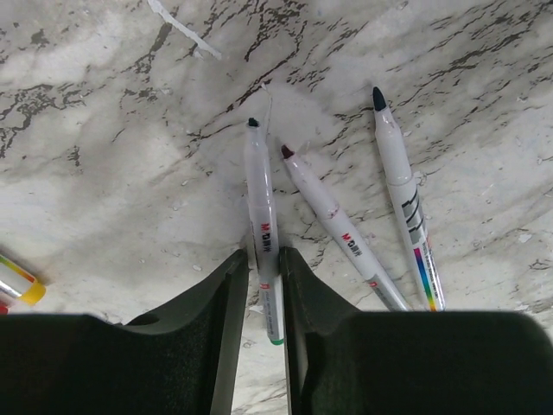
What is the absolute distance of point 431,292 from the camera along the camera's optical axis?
0.162 m

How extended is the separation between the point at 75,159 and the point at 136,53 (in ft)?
0.143

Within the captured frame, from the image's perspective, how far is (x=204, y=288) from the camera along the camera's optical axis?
0.095 meters

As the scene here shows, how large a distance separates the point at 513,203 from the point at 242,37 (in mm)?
128

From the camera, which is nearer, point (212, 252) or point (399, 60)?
point (399, 60)

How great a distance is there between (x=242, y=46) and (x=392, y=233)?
98 millimetres

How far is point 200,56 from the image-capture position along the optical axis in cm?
9.5

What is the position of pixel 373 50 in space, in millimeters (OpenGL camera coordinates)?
(27, 47, -98)

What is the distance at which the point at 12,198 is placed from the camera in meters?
0.121

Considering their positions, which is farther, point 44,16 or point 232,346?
point 232,346

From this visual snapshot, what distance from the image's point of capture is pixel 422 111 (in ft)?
0.365

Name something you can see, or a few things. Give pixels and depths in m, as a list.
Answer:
- table (130, 130): 0.107 m

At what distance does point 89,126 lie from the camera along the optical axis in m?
0.105

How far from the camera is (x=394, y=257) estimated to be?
0.521 feet

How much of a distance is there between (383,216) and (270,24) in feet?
0.281

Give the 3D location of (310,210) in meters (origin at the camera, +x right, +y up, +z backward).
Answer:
(0.012, 0.001, -0.136)

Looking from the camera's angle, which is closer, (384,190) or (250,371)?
(384,190)

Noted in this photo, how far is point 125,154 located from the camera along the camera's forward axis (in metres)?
0.113
